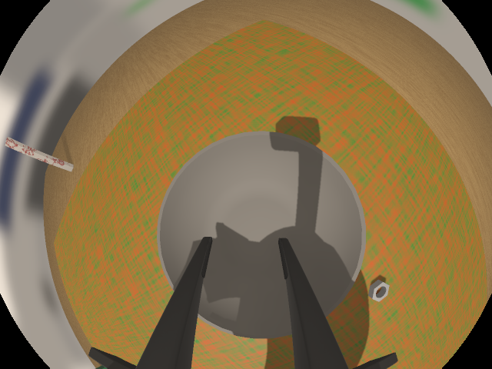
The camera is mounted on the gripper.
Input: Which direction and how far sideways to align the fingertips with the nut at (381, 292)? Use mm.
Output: 115 mm right.
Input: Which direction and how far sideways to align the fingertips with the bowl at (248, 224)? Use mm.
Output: 2 mm right.
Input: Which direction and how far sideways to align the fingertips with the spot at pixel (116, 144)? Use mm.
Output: 199 mm left.
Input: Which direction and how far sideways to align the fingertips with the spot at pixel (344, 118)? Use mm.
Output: 92 mm right.
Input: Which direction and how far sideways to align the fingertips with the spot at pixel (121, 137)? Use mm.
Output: 191 mm left.
